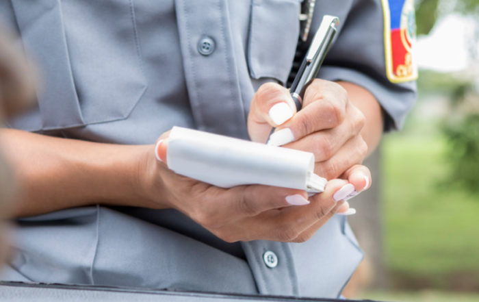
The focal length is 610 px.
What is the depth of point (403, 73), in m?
0.520
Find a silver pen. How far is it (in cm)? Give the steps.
Pixel: (312, 60)
Endpoints: (268, 144), (334, 16)
Apparent span = √((334 - 268)² + (144 - 16)²) = 144 px
Actual span ≈ 10.0 cm
Distance from the camera = focal length × actual span / apparent span = 610 × 10.0 / 144 = 42.4 cm
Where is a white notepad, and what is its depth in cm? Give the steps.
Pixel: (239, 162)
Endpoints: (168, 148), (326, 180)
Apparent span = √((326 - 168)² + (180 - 148)²) = 161 px
Actual span ≈ 8.8 cm
Distance from the camera = focal length × actual span / apparent span = 610 × 8.8 / 161 = 33.3 cm
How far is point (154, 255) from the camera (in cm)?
43.5
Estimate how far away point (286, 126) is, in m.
0.386
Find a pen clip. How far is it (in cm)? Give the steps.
Pixel: (321, 35)
Endpoints: (306, 60), (333, 16)
Apparent span = √((333 - 306)² + (60 - 16)²) = 52 px
Actual span ≈ 3.6 cm
Distance from the camera = focal length × actual span / apparent span = 610 × 3.6 / 52 = 42.2 cm
